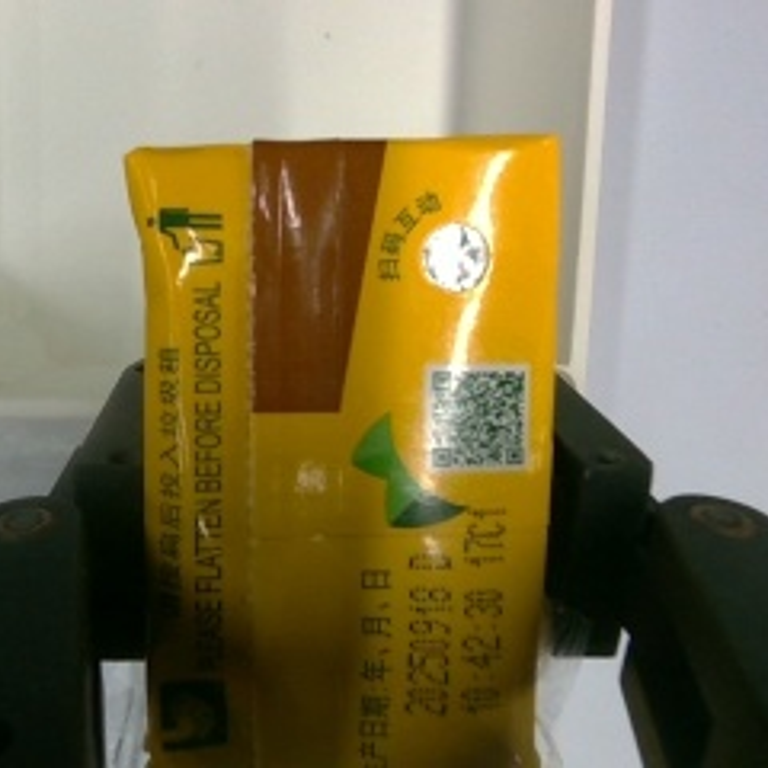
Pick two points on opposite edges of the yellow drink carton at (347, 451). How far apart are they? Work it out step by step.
Actual size ~ 4.3 cm
Endpoints: (145, 451), (552, 451)
Size in pixels = 552 - 145 = 407 px
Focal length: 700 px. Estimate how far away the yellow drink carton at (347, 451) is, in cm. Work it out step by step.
Distance from the camera = focal length * actual size / size in pixels = 700 * 4.3 / 407 = 7.4 cm
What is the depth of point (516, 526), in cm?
7.3
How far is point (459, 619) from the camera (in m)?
0.074
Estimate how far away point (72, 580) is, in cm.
6.1
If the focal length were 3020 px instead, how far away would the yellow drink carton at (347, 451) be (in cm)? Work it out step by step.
Distance from the camera = focal length * actual size / size in pixels = 3020 * 4.3 / 407 = 31.9 cm
